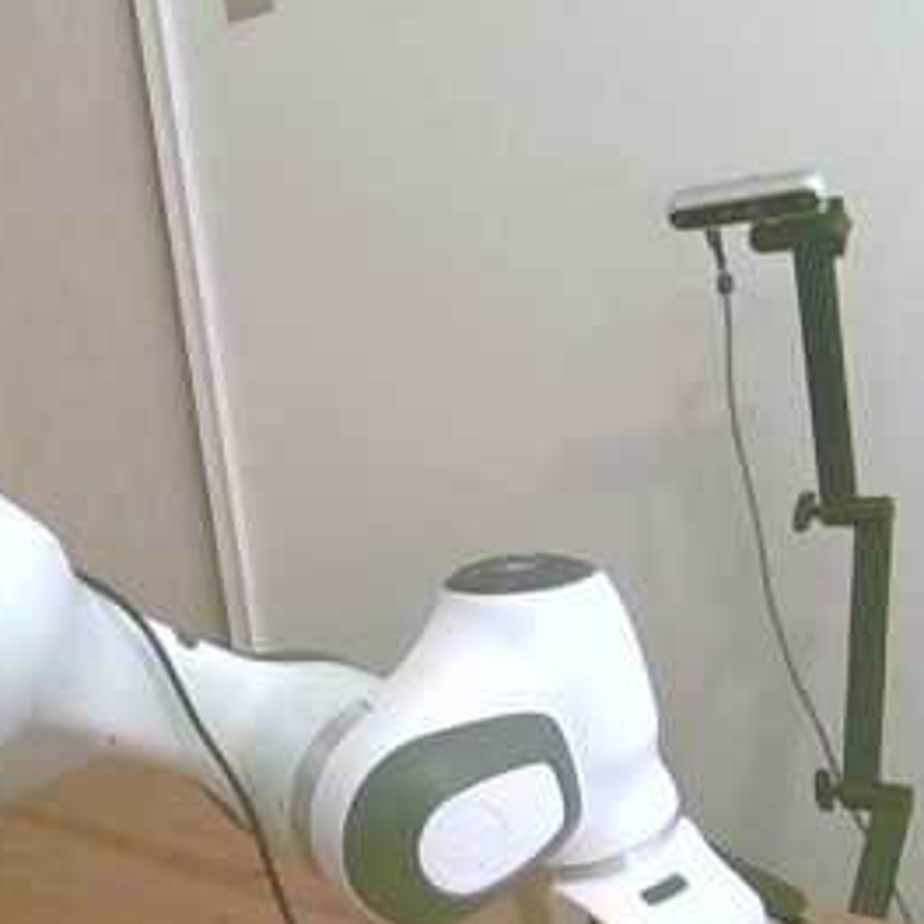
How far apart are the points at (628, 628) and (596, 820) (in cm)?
8.5
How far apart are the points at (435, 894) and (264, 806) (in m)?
0.102
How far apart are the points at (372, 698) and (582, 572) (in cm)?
10.4
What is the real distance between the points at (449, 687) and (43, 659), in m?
0.177
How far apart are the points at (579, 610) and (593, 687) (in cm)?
3.4
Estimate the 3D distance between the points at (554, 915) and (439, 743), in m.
0.126
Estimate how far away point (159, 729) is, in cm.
61.3
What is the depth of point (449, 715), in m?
0.559
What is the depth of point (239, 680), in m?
0.636
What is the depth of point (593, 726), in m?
0.583
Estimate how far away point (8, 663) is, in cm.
45.5
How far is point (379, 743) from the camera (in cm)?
55.4
